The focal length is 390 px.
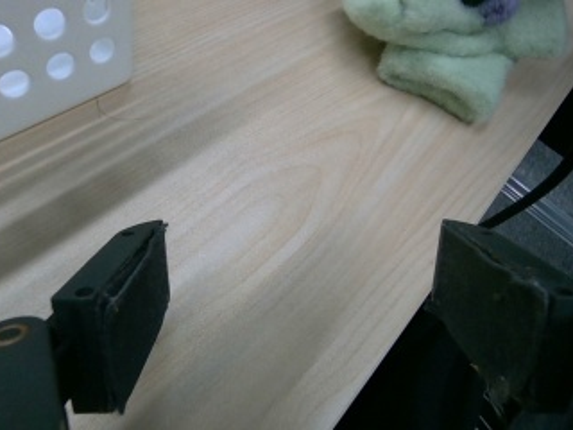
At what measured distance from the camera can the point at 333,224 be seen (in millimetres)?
148

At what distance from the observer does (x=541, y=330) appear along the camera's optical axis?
2.56 inches

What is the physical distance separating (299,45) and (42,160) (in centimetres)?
13.0

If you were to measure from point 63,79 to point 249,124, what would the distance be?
69mm

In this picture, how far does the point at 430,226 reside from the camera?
0.526 ft

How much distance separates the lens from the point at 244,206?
0.460 ft

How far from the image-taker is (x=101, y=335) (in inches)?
2.45

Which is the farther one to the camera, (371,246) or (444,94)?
(444,94)

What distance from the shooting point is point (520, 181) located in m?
1.28

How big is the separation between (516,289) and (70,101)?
14.4cm

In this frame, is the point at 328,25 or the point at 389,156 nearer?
the point at 389,156

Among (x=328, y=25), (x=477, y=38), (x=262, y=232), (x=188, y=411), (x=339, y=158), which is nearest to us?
(x=188, y=411)

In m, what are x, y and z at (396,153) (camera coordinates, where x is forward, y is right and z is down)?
(0.176, 0.049, -0.028)

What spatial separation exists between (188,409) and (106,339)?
52mm

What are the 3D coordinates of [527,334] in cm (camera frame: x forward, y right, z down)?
(6.7, 4.1, 2.0)

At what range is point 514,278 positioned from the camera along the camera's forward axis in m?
0.07

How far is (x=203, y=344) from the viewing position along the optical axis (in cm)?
11.3

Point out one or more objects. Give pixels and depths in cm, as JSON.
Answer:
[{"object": "toy", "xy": [452, 42], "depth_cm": 18.4}]
